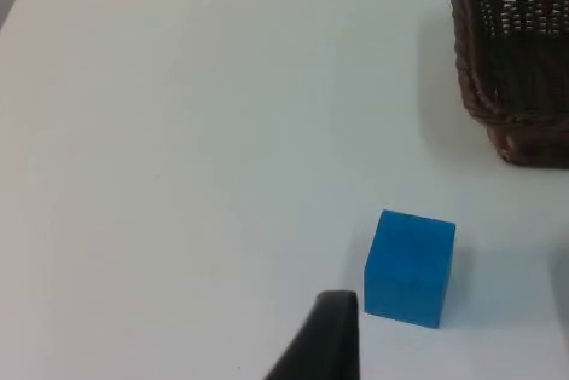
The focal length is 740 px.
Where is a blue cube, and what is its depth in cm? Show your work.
Location: (412, 248)
Edge pixels: (397, 319), (418, 217)
Span in the image = sqrt((418 - 397)**2 + (319 - 217)**2) = 104 px
Physical span ~ 6.6 cm
Depth = focal length * physical span / span in the image = 740 * 6.6 / 104 = 47.0 cm
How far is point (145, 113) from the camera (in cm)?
60.4
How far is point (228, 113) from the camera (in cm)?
60.5
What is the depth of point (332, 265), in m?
0.504
